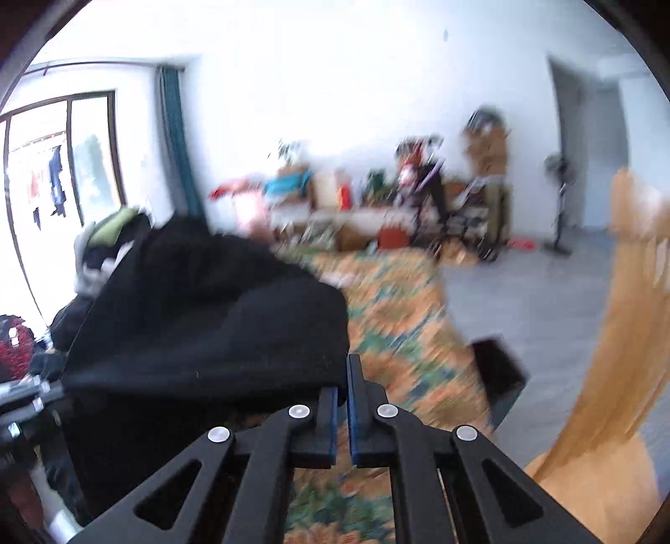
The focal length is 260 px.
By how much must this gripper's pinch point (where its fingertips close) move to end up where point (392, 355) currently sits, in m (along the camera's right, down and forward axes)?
(0.056, 0.029, 0.128)

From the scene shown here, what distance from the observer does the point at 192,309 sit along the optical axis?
367 mm

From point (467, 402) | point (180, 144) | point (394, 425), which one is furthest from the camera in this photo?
point (180, 144)

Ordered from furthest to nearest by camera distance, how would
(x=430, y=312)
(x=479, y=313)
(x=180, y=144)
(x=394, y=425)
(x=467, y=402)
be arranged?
(x=180, y=144) > (x=479, y=313) > (x=430, y=312) > (x=467, y=402) > (x=394, y=425)

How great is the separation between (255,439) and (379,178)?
94.66 inches

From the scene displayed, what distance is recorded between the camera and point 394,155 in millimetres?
2186

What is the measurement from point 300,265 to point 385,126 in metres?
2.311

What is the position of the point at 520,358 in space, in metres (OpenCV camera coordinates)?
(0.877, 0.315, 0.977)

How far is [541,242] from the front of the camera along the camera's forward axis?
2130mm

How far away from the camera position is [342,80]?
6.159ft

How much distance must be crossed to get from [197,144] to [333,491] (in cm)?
340.1

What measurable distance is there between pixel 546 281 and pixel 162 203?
377.7cm

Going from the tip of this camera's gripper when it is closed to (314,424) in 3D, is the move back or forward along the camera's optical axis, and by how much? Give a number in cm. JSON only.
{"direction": "back", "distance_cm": 5.1}

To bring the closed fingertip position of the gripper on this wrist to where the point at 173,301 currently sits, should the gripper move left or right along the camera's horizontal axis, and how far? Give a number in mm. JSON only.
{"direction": "left", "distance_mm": 269}

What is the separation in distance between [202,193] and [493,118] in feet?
10.864

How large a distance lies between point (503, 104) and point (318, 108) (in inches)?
74.28

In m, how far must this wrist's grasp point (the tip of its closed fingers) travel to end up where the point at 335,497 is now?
0.104

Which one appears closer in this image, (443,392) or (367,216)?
(443,392)

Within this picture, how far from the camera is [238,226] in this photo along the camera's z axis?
2.564 metres

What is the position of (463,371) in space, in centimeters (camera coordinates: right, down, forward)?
(12.6, 7.9, 22.8)

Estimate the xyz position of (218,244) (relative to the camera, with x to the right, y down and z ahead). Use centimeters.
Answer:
(-21.4, -8.7, 42.8)

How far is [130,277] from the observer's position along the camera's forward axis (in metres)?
0.341

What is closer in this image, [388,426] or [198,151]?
[388,426]

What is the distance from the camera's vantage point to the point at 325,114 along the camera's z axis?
209.1cm

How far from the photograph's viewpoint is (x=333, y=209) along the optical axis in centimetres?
223.2

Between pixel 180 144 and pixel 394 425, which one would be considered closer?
pixel 394 425

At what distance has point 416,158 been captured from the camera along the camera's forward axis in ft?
5.499
